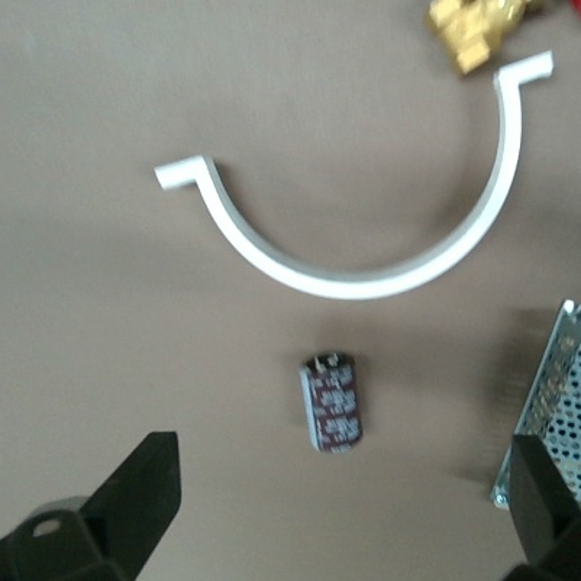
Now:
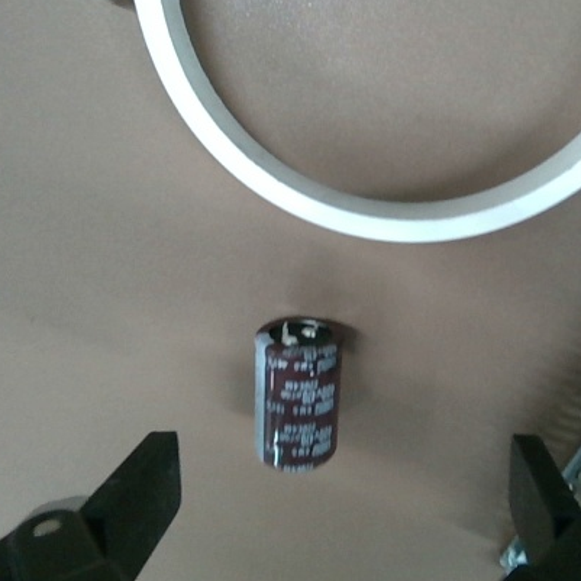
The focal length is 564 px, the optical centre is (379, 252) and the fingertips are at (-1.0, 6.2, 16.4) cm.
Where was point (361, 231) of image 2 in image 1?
[353, 294]
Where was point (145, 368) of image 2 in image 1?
[231, 404]
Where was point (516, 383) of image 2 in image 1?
[472, 370]
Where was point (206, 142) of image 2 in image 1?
[249, 258]
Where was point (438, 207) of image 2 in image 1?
[395, 269]
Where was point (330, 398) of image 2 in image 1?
[352, 401]
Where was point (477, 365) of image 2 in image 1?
[443, 363]
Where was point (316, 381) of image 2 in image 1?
[342, 391]
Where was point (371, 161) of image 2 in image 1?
[352, 248]
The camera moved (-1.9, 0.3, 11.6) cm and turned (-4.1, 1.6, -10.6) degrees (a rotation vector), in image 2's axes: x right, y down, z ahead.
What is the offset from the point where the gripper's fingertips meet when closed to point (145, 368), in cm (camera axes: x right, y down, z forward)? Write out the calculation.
In image 1: (231, 404)
Lens distortion: small
With the camera's turn undone = (231, 404) rotated by (4.1, -1.6, 10.6) degrees = (195, 332)
Parallax in x = 195 - 145 = 50 px
Pixels from centre = 195 - 379 = -184 px
Depth = (focal length × move right - pixels from centre × move ahead) / parallax = (564 × (-1.9) - (-184) × 11.6) / 50 = (-1071.6 - (-2134.4)) / 50 = 1062.8 / 50 = 21.3 cm
Right of the camera = (x - centre x) × depth / focal length = (145 - 379) × 21.3 / 564 = -8.8 cm
Down from the camera = (y - centre y) × depth / focal length = (368 - 252) × 21.3 / 564 = 4.4 cm
From the fingertips = (right, down, depth) - fingertips = (-8.8, 4.4, 21.3) - (-1.0, 6.2, 16.4) = (-7.8, -1.8, 4.9) cm
Between the fingers? no
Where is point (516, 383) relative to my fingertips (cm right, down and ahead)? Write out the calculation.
In image 1: (472, 370)
Lens distortion: small
With the camera's turn undone = (472, 370) rotated by (4.1, -1.6, 10.6) degrees = (436, 342)
Parallax in x = 436 - 516 = -80 px
Pixels from centre = 436 - 379 = 57 px
Depth = (focal length × move right - pixels from centre × move ahead) / parallax = (564 × (-1.9) - 57 × 11.6) / (-80) = (-1071.6 - 661.2) / (-80) = -1732.8 / (-80) = 21.7 cm
Right of the camera = (x - centre x) × depth / focal length = (516 - 379) × 21.7 / 564 = 5.3 cm
Down from the camera = (y - centre y) × depth / focal length = (383 - 252) × 21.7 / 564 = 5.0 cm
From the fingertips = (right, down, depth) - fingertips = (5.3, 5.0, 21.7) - (-1.0, 6.2, 16.4) = (6.3, -1.2, 5.3) cm
Between the fingers? no
